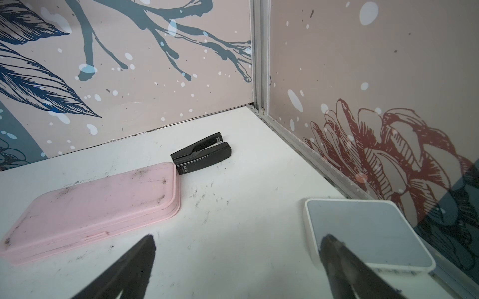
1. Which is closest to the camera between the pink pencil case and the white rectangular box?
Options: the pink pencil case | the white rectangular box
the white rectangular box
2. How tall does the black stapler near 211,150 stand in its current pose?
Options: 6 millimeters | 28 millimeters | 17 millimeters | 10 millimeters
28 millimeters
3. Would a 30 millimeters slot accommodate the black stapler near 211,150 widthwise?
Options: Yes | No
No
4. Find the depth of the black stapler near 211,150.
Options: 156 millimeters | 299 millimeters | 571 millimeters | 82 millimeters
299 millimeters
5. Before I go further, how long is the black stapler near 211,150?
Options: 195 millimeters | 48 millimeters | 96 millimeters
96 millimeters
